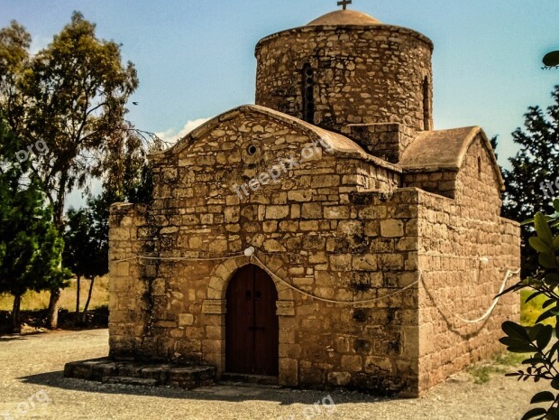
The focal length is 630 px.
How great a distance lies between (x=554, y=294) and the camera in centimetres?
204

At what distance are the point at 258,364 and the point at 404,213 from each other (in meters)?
3.29

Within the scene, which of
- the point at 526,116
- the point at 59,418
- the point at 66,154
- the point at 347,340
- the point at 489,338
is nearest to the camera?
the point at 59,418

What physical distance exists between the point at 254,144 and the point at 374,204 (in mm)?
2211

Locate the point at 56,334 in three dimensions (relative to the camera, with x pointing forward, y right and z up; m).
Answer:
(17.83, -6.19, -3.45)

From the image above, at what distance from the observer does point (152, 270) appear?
1039 cm

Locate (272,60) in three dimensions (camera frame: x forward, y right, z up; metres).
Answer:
(12.55, -0.13, 2.98)

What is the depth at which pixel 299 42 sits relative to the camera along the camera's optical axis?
12.1m

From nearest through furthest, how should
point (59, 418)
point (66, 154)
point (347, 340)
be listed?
point (59, 418) → point (347, 340) → point (66, 154)

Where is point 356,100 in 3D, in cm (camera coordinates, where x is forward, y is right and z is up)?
(1190, 147, 209)

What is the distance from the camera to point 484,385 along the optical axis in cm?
911

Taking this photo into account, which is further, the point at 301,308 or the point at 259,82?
the point at 259,82

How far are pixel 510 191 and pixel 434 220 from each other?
1513 cm

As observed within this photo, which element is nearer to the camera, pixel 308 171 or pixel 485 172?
pixel 308 171

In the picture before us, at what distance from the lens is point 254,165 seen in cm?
978

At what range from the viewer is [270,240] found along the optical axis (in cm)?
947

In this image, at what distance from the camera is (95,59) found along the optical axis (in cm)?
1923

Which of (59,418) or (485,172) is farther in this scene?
(485,172)

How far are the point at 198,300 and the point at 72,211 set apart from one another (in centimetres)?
1154

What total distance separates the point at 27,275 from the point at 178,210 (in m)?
8.23

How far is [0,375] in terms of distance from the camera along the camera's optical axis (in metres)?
10.6

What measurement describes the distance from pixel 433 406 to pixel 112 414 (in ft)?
12.9

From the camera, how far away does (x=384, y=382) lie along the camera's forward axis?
8.53m
